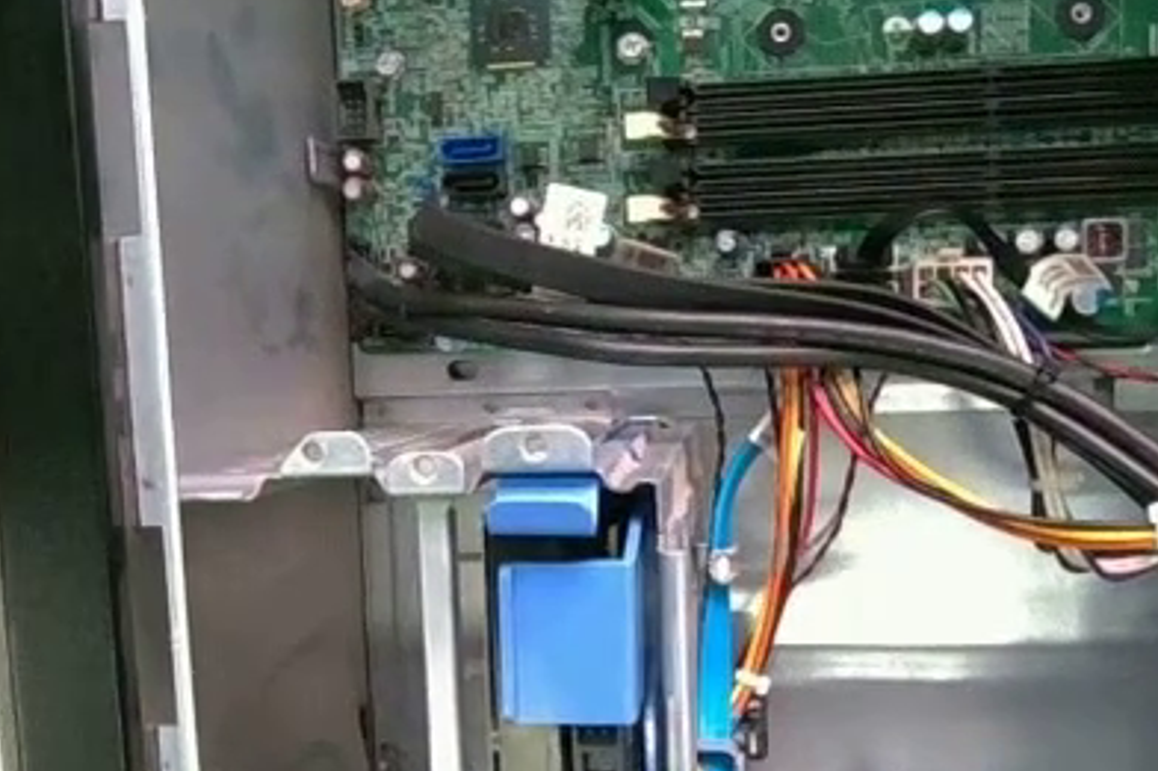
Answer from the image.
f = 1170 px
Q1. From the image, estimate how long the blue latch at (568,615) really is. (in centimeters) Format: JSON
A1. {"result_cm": 3.9}

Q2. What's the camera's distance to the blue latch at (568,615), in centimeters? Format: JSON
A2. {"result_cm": 18.4}

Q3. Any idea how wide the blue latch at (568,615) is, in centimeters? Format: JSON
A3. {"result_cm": 2.3}

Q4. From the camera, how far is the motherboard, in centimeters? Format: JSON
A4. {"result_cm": 30.6}

